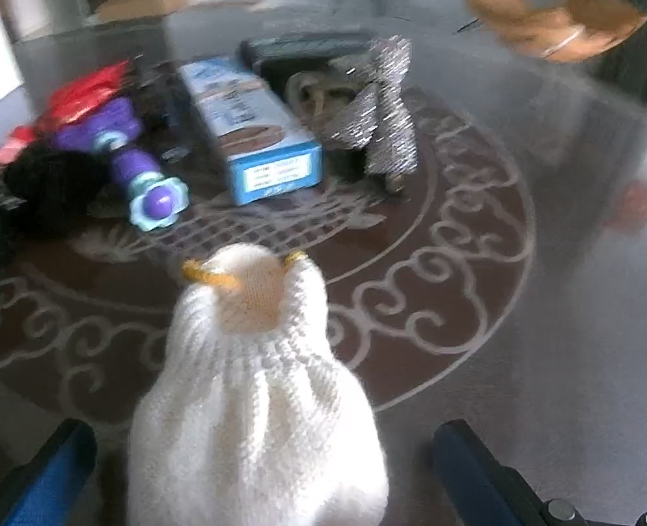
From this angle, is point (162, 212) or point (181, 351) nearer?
point (181, 351)

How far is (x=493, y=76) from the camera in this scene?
14.50 inches

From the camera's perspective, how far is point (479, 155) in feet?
0.816

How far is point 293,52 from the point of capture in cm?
25.1

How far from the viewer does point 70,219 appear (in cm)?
17.7

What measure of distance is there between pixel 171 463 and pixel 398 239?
0.467 ft

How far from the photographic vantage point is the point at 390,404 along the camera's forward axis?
13.4 cm

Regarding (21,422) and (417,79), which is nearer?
(21,422)

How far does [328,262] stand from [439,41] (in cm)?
40.5

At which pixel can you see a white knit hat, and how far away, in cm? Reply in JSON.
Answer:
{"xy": [254, 446], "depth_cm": 7.8}

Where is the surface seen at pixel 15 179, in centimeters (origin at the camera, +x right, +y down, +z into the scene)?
(-15.9, -5.0, 16.1)

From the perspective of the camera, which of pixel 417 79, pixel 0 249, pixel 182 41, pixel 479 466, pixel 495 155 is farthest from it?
pixel 182 41

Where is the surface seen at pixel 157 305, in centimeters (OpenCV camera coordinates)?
(-6.8, 1.7, 15.3)

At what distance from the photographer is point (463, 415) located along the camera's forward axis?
0.434ft

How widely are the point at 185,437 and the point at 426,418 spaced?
0.285ft

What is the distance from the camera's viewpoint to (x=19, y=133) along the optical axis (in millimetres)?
196

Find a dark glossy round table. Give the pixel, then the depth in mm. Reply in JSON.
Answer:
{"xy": [579, 316], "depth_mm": 166}

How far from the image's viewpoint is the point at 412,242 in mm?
187

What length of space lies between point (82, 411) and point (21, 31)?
4.660 m
